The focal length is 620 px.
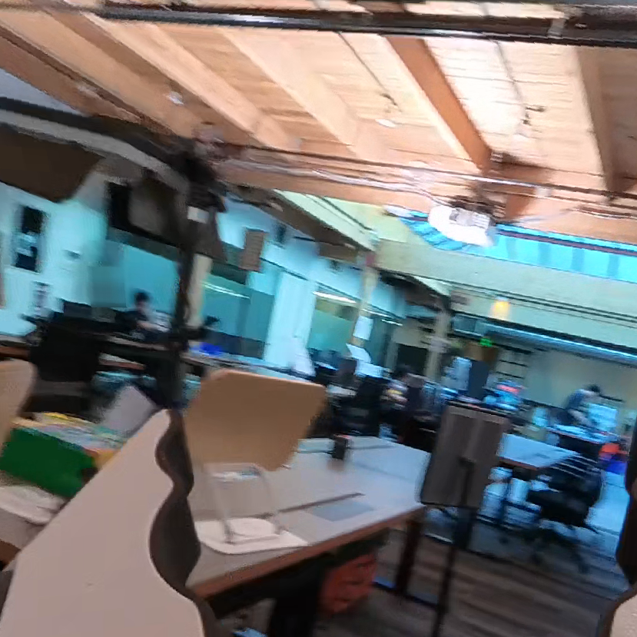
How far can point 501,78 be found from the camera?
5137 mm

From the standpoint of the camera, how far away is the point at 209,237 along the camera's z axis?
3.026ft

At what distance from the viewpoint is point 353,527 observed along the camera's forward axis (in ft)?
4.799

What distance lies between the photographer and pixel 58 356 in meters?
3.569

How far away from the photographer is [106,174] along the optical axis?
2.731ft

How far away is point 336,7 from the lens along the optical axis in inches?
175.53

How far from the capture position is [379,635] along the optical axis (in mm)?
2497
